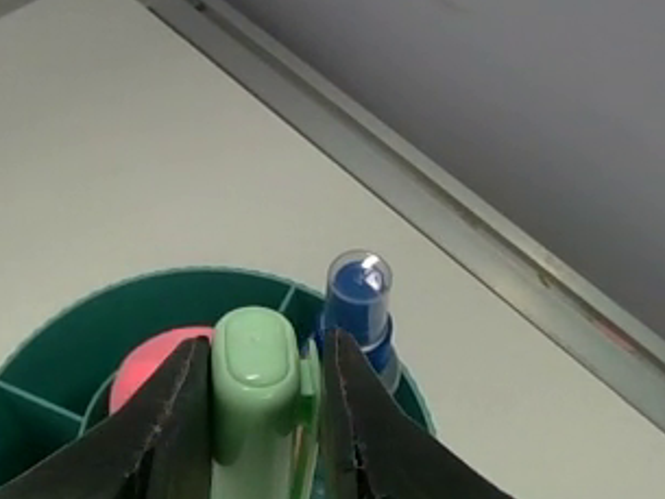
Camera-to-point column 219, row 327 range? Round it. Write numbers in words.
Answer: Fifteen centimetres.
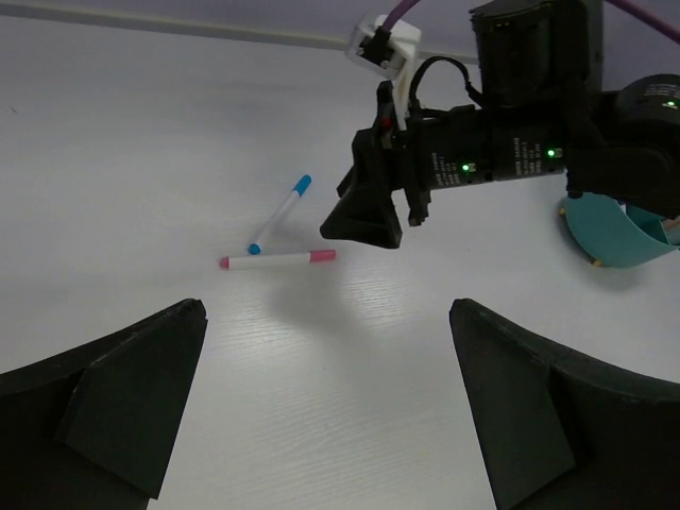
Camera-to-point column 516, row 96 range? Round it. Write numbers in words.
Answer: Twenty-six centimetres.
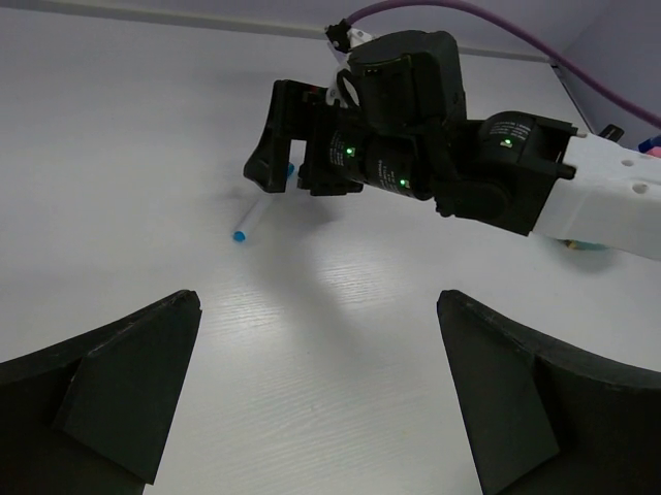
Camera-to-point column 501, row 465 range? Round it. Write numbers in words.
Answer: Ten centimetres.
